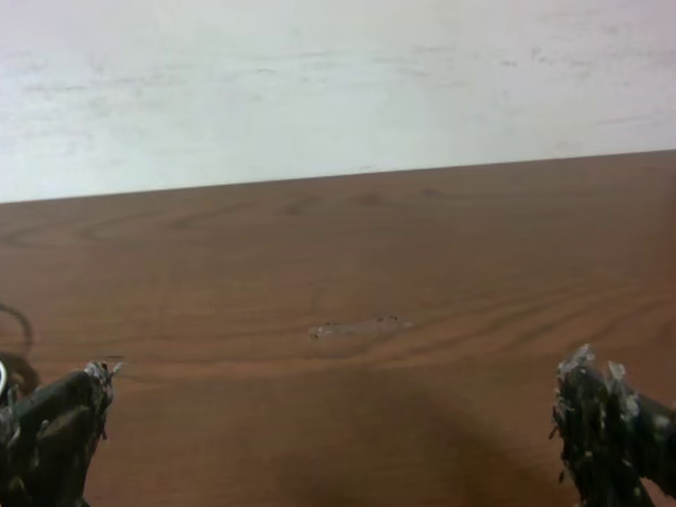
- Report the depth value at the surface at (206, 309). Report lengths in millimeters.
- Around 387 mm.
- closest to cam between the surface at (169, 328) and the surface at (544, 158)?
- The surface at (169, 328).
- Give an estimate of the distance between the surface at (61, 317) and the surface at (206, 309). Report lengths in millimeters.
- Around 127 mm.
